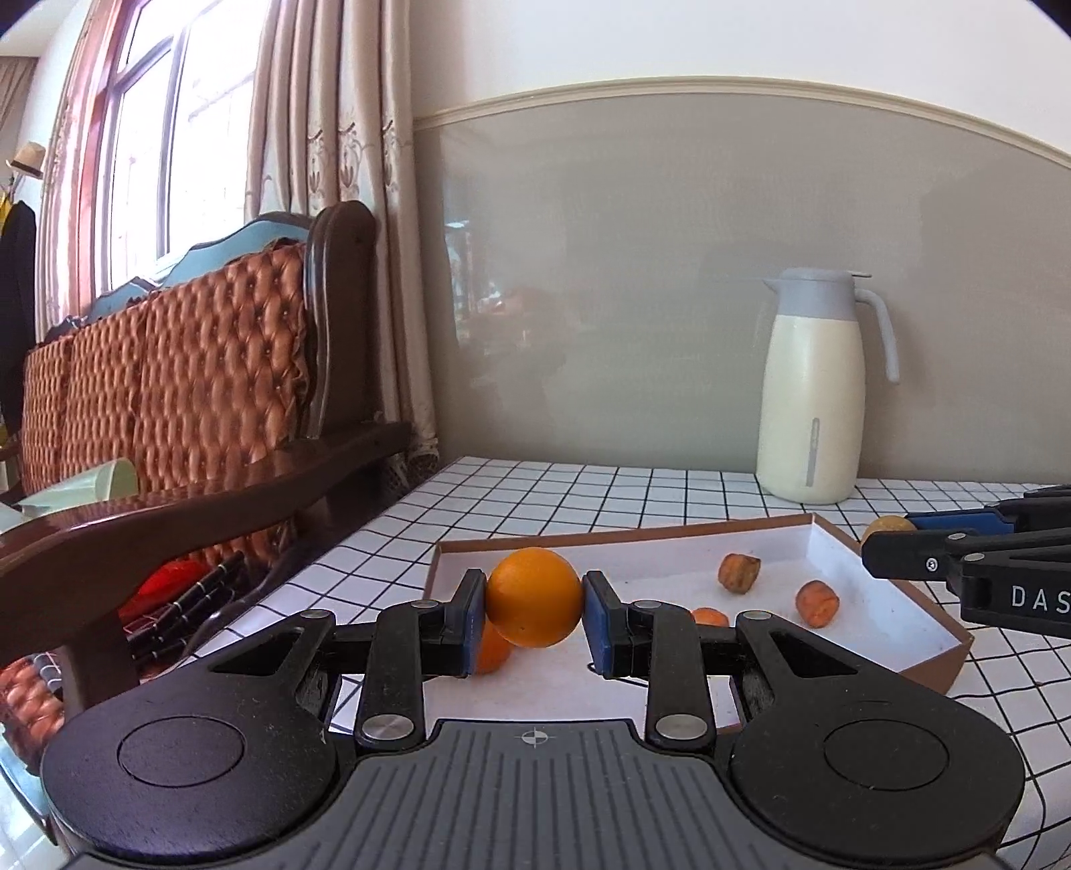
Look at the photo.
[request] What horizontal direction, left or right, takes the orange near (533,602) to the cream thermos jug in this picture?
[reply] right
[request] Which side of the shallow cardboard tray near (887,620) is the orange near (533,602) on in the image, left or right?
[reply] left
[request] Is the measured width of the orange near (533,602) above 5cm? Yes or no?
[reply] no
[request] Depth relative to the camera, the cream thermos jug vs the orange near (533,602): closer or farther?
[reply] farther
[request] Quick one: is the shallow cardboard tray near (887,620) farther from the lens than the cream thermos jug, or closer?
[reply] closer
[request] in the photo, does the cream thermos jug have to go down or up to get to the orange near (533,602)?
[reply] down
